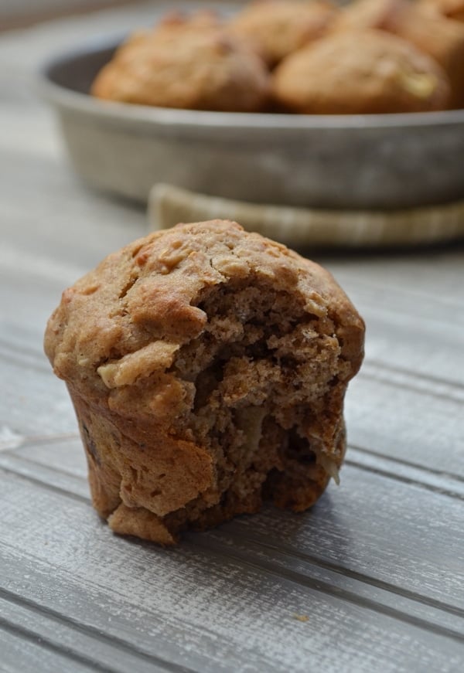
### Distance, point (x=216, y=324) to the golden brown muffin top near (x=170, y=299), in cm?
1.2 centimetres

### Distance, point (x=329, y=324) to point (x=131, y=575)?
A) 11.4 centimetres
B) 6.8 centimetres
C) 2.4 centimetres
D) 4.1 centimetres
B

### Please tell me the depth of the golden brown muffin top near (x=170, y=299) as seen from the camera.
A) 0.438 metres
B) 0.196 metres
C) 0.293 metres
C

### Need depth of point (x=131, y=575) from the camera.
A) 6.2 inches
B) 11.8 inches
B

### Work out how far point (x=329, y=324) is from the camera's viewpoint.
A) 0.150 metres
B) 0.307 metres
B

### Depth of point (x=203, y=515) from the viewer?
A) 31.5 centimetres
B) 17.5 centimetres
A

